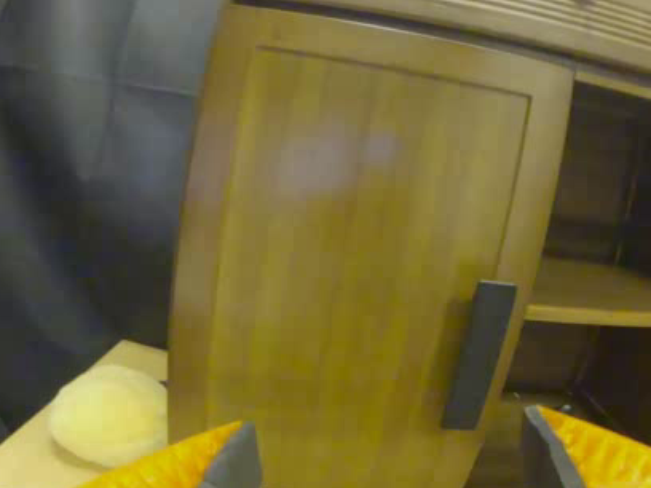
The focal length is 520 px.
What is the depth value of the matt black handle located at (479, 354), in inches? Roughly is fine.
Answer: Roughly 15 in from the viewpoint.
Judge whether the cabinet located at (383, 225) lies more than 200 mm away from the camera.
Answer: yep
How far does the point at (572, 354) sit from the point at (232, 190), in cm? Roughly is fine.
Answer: I'd say 71 cm.
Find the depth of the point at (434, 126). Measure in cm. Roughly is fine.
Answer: Somewhere near 38 cm.
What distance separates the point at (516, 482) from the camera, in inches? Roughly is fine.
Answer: 22 in or so.
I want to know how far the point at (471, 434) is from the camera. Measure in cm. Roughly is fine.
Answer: It's about 44 cm away.
